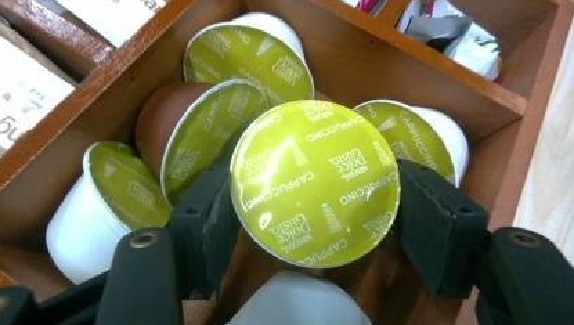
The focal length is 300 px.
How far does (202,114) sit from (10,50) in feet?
0.244

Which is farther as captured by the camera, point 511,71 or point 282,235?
point 511,71

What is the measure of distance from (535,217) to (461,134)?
2.87 inches

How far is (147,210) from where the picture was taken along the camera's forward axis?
9.1 cm

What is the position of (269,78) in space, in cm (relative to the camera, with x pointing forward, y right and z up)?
(11.3, -0.7, 3.2)

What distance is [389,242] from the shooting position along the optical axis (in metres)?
0.132

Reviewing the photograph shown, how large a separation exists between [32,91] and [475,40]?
17.9 cm

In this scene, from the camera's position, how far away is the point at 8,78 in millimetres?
102

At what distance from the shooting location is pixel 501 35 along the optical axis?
5.60 inches

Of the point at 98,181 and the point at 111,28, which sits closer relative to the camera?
the point at 98,181

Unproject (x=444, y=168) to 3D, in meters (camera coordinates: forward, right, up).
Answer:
(0.101, 0.053, -0.002)

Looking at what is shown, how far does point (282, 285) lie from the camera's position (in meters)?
0.091

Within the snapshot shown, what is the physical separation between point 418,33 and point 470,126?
0.137 ft

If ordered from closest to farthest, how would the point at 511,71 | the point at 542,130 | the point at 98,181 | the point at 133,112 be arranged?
the point at 98,181 < the point at 133,112 < the point at 511,71 < the point at 542,130

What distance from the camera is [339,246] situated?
0.270 feet

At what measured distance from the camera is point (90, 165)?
8.3 cm

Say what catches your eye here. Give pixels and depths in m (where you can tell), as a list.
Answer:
- coffee pod (314, 183)
- wooden box (436, 80): 0.111 m

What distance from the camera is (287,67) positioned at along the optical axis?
0.359 ft
